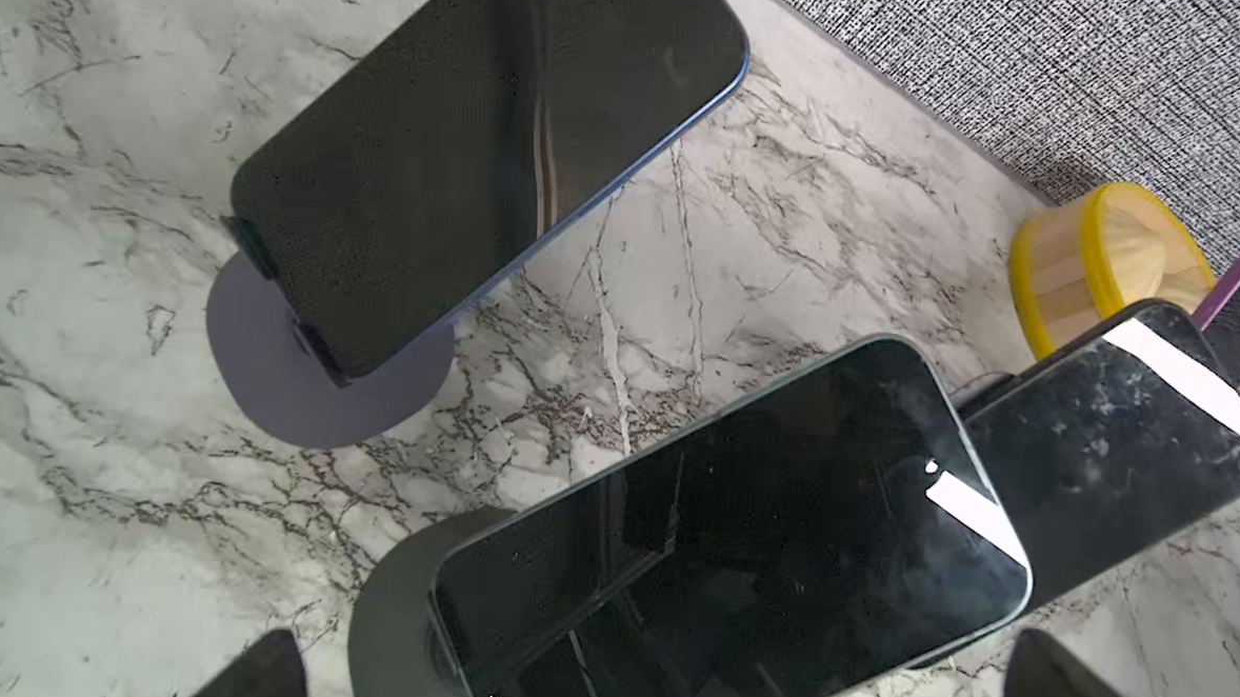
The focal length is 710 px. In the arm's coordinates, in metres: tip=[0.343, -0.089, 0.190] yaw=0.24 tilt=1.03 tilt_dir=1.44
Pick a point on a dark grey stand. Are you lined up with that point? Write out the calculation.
Dark grey stand: pixel (322, 414)
Going straight down, the gripper lands at: (367, 646)
Gap right in the picture ~ -0.026 m
Gap up in the picture ~ 0.068 m
Picture right, in the arm's axes = (cos(yaw), sin(yaw)) = (cos(0.24), sin(0.24)) = (0.971, 0.238)
Picture up, in the arm's axes = (-sin(yaw), cos(yaw)) = (-0.238, 0.971)
Move = gap right * picture right + gap up * picture up = -0.026 * (0.971, 0.238) + 0.068 * (-0.238, 0.971) = (-0.041, 0.060) m
Target = tip + move = (0.343, -0.089) + (-0.041, 0.060) = (0.302, -0.029) m
Length of the move = sqrt((-0.041)**2 + 0.060**2) = 0.073 m
Lined up (within 0.02 m)? 0.073 >= 0.02, so no
